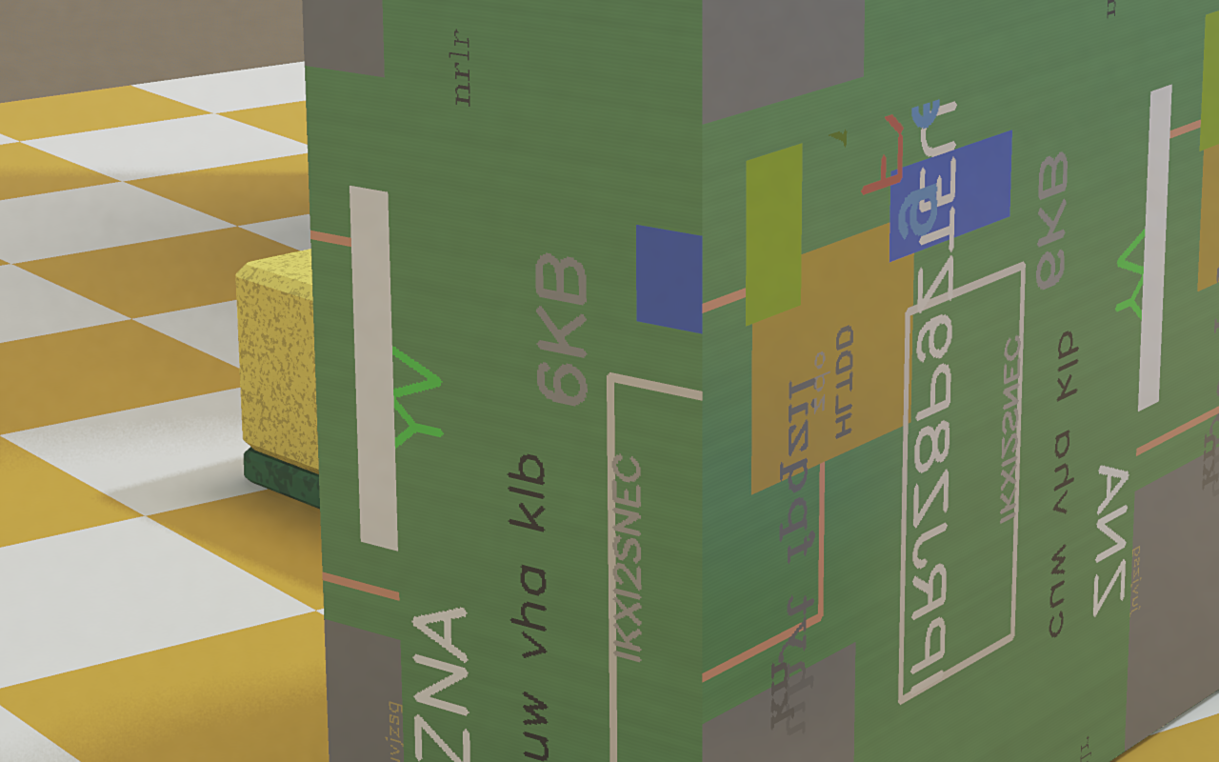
the surface at <437, 683> depth estimate (millimeters) ... 406
Distance (the surface at <551, 245>, the surface at <437, 683>) (millimeters) ... 62
depth to the surface at <869, 388> (millimeters) ... 398
distance from camera to the surface at <498, 553> (millimeters) ... 394
distance from camera to the surface at <551, 245> (millimeters) ... 378
